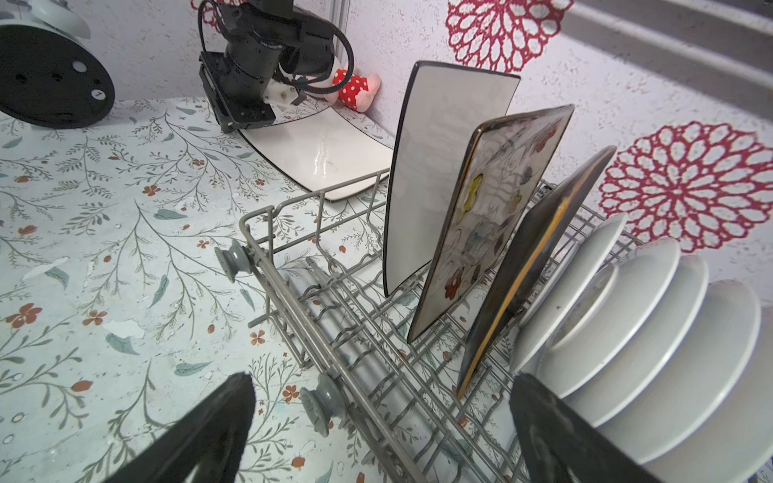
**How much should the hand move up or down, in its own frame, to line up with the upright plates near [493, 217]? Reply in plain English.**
You'd move 24 mm down.

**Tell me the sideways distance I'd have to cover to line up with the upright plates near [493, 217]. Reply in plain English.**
Just about 117 mm right.

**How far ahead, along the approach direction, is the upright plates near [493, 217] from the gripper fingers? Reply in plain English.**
195 mm.

